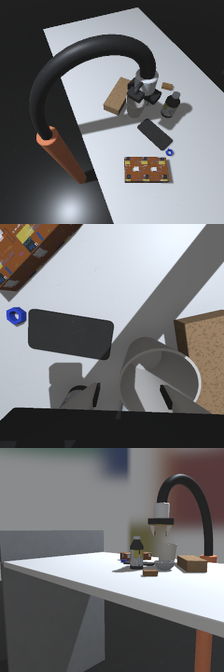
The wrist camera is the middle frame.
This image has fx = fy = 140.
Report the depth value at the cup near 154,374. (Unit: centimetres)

It's roughly 24.2 cm from the lens.

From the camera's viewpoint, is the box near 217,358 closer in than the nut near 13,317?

yep

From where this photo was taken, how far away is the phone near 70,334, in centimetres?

The phone near 70,334 sits about 25.2 cm away.

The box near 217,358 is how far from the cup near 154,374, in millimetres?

Just about 94 mm.

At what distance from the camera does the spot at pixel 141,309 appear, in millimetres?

Looks like 241 mm.

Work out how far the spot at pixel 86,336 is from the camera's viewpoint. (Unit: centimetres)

Somewhere near 25.0 cm.

